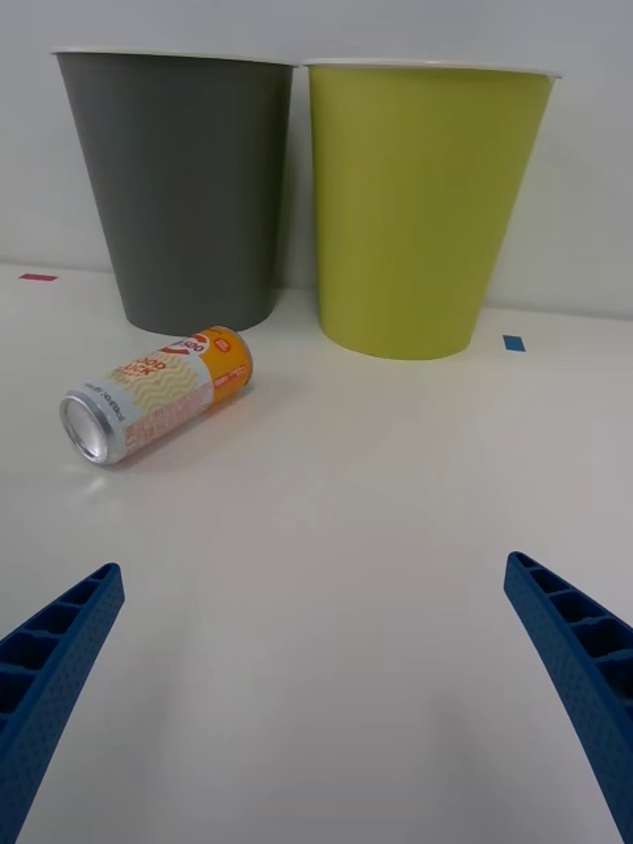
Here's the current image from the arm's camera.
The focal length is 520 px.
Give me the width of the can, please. Around 5.2 cm
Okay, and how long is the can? Around 14.1 cm
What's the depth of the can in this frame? Around 33.1 cm
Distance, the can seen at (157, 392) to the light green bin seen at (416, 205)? Around 24.8 cm
